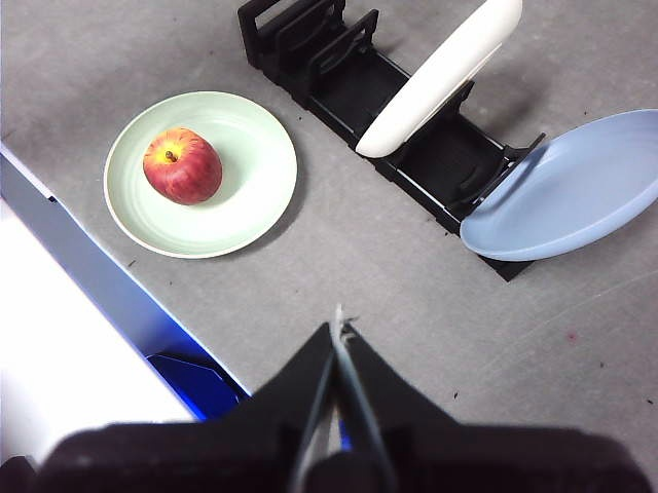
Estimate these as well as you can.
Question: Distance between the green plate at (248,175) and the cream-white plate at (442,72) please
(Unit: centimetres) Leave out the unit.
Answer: 24.9

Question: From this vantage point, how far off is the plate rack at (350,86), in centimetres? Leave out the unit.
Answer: 55.6

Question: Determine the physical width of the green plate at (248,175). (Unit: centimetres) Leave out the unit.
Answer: 20.0

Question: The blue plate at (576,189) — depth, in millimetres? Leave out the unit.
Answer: 431

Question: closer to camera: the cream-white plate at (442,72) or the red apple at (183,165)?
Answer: cream-white plate

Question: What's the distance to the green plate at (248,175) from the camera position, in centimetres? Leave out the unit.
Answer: 51.5

